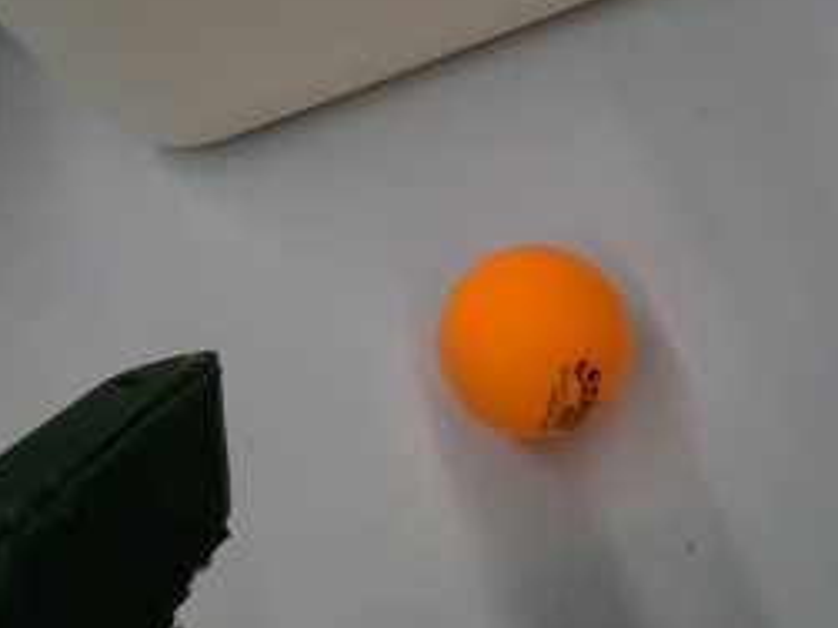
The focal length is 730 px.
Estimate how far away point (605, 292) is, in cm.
14.5
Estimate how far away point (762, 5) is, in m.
0.212
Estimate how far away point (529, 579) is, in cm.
15.3
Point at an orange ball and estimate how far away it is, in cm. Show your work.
Position in the image: (535, 339)
Edge pixels: (534, 245), (534, 439)
Apparent size = 439 − 245 = 194 px
True size ≈ 3.9 cm
Depth = focal length × true size ÷ apparent size = 730 × 3.9 ÷ 194 = 14.7 cm
